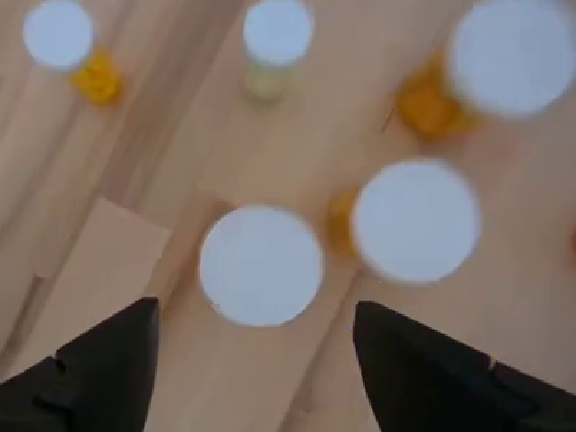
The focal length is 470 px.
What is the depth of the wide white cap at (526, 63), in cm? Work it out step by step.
True size ≈ 4.4 cm
Endpoints: (472, 8), (559, 96)
Size in pixels = √((559 - 472)² + (96 - 8)²) = 124 px
Depth = focal length × true size / size in pixels = 470 × 4.4 / 124 = 16.7 cm
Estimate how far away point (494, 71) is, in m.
0.164
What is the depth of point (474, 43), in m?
0.165
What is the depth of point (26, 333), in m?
0.238
